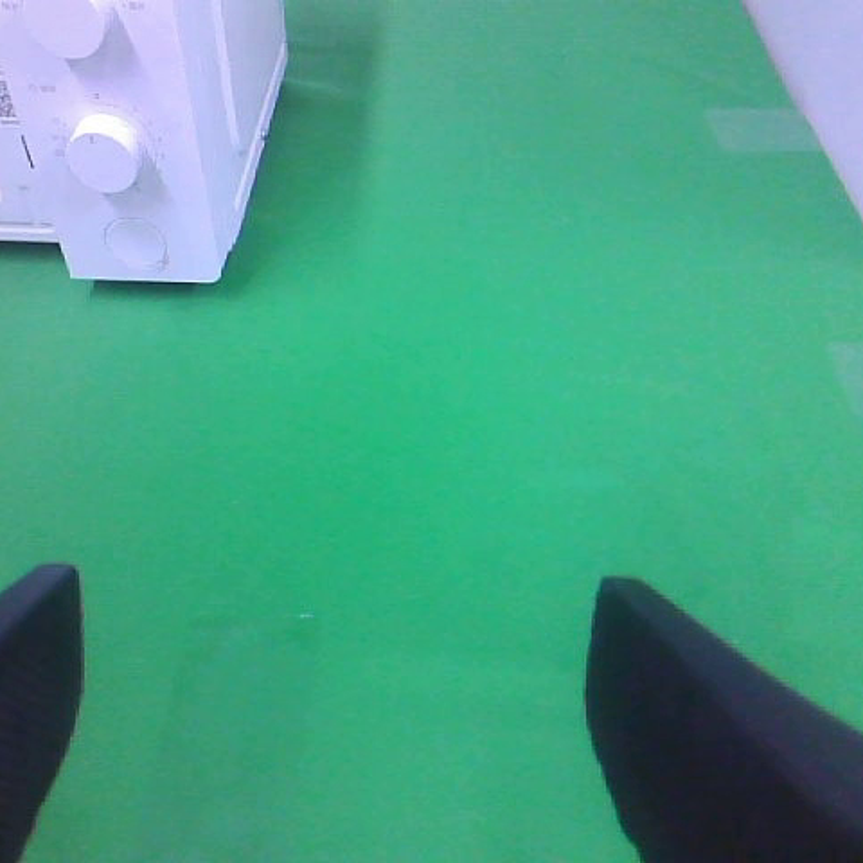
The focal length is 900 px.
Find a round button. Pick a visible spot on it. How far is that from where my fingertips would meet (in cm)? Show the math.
Where the fingertips would meet: at (345, 633), depth ≈ 12.0 cm
Round button: at (105, 153), depth ≈ 45.2 cm
Forward = object depth - fingertip depth = 45.2 - 12.0 = 33.2 cm
Right of the fingertips ≈ -12.0 cm
Down from the fingertips ≈ -15.4 cm
Total distance = √(forward² + right² + down²) = √(33.2² + (-12.0)² + (-15.4)²) = 38.5 cm
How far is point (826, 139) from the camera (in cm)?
62.4
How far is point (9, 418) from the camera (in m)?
0.477
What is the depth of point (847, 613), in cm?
38.7
